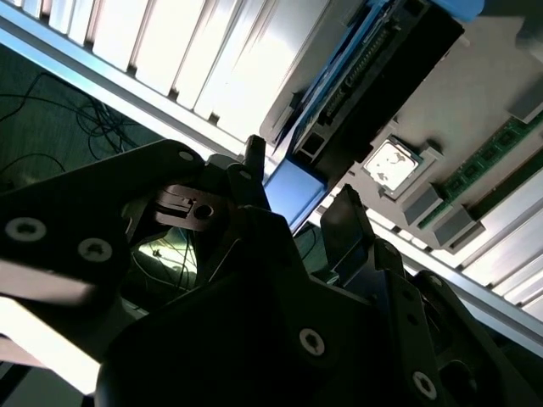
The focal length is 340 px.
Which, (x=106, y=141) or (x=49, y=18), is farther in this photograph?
(x=106, y=141)

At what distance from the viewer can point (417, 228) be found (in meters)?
0.282

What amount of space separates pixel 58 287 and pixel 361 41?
0.443 ft

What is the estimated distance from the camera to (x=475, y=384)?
0.287ft

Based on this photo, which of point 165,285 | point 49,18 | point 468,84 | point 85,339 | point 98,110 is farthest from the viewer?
point 165,285

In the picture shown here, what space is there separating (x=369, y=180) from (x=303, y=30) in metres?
0.131

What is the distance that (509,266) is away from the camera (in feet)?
1.060

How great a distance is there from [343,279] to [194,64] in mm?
224

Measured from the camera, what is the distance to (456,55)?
234mm

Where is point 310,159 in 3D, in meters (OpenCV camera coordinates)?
(0.016, -0.017, 0.133)

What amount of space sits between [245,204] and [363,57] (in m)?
0.065

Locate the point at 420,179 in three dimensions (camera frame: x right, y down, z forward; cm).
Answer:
(12.3, -1.8, 27.4)

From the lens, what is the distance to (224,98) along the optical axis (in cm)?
28.4

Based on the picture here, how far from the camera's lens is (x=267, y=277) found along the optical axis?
0.244 feet

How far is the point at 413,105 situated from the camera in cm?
25.5

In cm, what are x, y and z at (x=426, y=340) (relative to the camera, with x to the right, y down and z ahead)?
(3.8, 3.3, 8.0)

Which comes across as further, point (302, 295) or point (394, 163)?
point (394, 163)

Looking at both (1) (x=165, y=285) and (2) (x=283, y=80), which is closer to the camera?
(2) (x=283, y=80)

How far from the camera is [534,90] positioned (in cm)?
23.4

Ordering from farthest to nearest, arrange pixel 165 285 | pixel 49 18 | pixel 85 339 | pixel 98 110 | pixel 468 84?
pixel 165 285 → pixel 98 110 → pixel 49 18 → pixel 468 84 → pixel 85 339

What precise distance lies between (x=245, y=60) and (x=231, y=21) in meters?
0.030

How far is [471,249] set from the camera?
0.321 meters

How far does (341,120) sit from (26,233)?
0.101 meters
